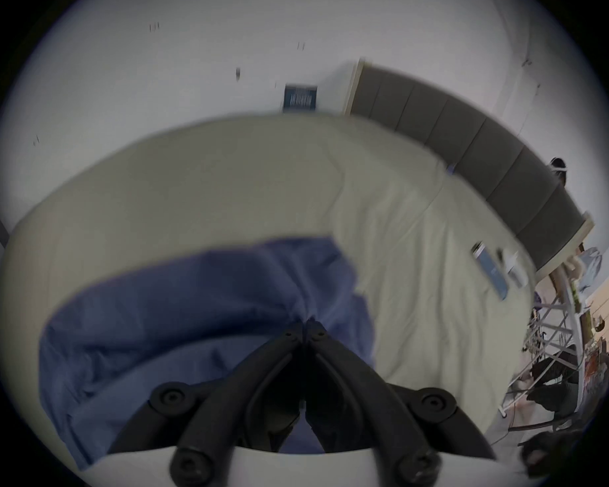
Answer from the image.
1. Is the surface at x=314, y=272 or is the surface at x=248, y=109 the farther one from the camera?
surface at x=248, y=109
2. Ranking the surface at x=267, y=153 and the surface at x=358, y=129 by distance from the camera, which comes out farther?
surface at x=358, y=129
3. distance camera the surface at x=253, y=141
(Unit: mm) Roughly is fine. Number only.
383
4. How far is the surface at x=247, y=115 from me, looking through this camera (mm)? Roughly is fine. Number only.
519
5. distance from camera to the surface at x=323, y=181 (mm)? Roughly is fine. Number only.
314
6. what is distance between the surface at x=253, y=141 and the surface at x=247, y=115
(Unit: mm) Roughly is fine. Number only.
250
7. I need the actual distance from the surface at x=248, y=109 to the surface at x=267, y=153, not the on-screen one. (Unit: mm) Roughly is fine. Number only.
541
